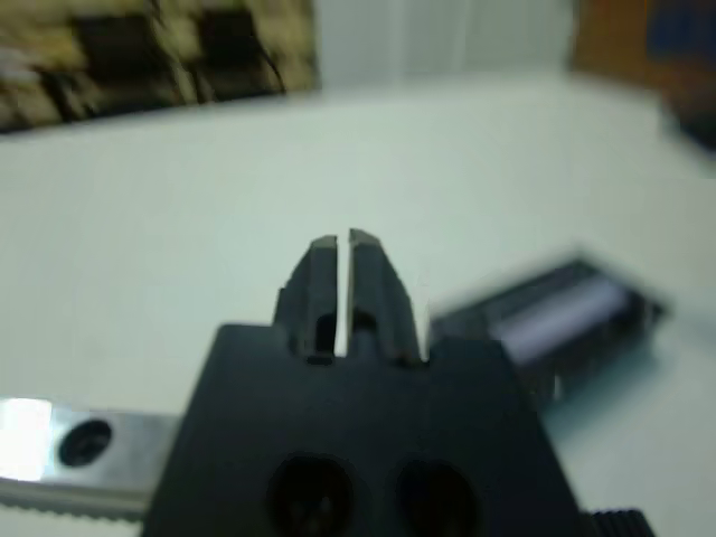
What's the distance to point <445, 282> from the camera position? Report lengths in inches. Leave out the unit.
=> 8.6
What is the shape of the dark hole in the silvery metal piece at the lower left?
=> Round
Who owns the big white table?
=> Can't tell from the photo
In this picture, how far from the camera is the spot at <559, 318>? Report lengths in inches. Leave out the unit.
=> 6.3
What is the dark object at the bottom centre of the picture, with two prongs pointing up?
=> It is a gripper with two narrow jaws.
Point <188, 52> is less than 32 inches from camera, true? Answer yes or no.
=> no
